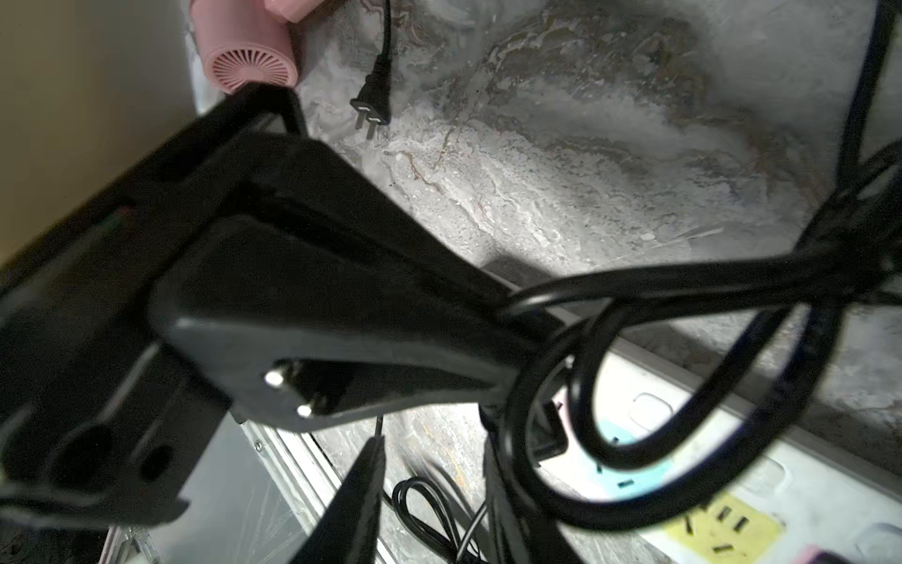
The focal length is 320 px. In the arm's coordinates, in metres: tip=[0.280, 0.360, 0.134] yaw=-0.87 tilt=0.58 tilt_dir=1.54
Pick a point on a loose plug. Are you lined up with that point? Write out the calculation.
Loose plug: at (374, 104)
Where the gripper would land: (521, 344)
Error right in the image: about -0.107 m
Error up in the image: about 0.153 m
Image right, in the arm's axes = (cos(yaw), sin(yaw)) = (cos(-0.87), sin(-0.87)) = (0.645, -0.764)
Image up, in the arm's axes = (-sin(yaw), cos(yaw)) = (0.764, 0.645)
Move = error right * image right + error up * image up = -0.107 * (0.645, -0.764) + 0.153 * (0.764, 0.645) = (0.048, 0.180) m
Target = tip + move = (0.280, 0.360) + (0.048, 0.180) = (0.328, 0.540) m
Length of the move = sqrt(0.048^2 + 0.180^2) = 0.186 m
Lined up (within 0.02 m)? 0.186 >= 0.02, so no
